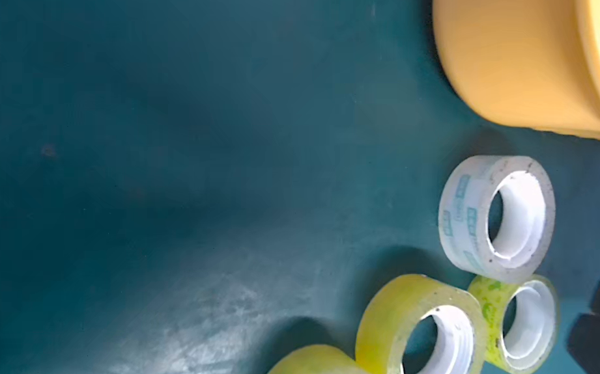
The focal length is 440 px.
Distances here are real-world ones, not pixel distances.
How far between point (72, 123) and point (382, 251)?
109 millimetres

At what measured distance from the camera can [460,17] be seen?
0.137 m

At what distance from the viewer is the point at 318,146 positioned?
0.144m

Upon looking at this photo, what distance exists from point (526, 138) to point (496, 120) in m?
0.040

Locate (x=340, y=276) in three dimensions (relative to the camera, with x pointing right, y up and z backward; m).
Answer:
(0.014, -0.029, -0.154)

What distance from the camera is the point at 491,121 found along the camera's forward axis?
0.181 metres

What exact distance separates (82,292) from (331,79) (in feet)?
0.309

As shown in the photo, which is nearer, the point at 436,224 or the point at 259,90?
the point at 259,90

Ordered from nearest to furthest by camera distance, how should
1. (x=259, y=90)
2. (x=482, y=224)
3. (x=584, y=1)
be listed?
1. (x=584, y=1)
2. (x=259, y=90)
3. (x=482, y=224)

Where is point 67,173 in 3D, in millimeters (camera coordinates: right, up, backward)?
(-60, 3, -110)

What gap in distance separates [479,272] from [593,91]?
3.19 inches

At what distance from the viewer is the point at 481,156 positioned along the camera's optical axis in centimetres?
17.6

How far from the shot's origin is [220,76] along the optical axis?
4.93 inches

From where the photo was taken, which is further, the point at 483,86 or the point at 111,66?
the point at 483,86

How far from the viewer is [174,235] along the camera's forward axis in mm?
125

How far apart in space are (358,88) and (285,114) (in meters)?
0.029

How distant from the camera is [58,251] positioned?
0.365 ft

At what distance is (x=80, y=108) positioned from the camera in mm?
109

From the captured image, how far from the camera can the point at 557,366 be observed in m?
0.222

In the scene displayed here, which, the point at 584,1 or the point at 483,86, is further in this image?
the point at 483,86

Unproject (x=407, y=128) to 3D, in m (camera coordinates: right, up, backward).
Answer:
(0.039, 0.020, -0.161)

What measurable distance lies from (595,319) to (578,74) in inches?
4.12

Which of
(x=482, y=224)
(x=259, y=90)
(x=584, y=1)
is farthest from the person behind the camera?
(x=482, y=224)
